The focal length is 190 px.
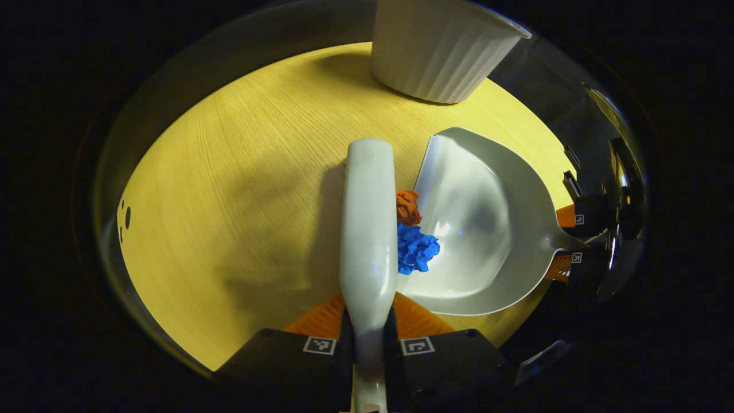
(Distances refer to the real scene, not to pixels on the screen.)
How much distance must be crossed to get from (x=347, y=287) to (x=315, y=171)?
13.8 cm

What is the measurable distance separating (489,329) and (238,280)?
1.045ft

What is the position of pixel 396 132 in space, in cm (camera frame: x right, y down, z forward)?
(3.8, -11.2, 20.9)

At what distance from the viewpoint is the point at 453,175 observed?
0.611 feet

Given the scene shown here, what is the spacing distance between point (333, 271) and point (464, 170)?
0.621 ft

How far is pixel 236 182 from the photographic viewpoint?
0.177m

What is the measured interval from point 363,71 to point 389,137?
214 mm

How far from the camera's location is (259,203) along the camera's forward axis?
17.3 centimetres

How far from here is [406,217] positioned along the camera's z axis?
6.27 inches

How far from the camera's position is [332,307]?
0.108 metres

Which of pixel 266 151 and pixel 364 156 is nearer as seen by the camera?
pixel 364 156

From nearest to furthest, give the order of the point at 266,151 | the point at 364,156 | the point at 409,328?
the point at 409,328 < the point at 364,156 < the point at 266,151

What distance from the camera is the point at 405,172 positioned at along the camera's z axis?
0.633ft

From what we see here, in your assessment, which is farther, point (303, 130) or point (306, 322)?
point (303, 130)

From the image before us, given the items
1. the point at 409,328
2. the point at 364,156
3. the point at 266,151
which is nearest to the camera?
the point at 409,328

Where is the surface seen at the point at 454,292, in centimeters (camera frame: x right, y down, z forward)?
(9.2, 9.8, 16.0)

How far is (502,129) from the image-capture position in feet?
0.766

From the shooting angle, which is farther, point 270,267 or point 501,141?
point 501,141

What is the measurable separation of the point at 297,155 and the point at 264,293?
0.176m

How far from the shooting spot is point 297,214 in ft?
0.566

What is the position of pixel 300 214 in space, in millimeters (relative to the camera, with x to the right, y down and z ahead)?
(-66, 4, 173)

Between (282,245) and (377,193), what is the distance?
0.110 meters

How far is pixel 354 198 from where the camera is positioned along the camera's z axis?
0.126m
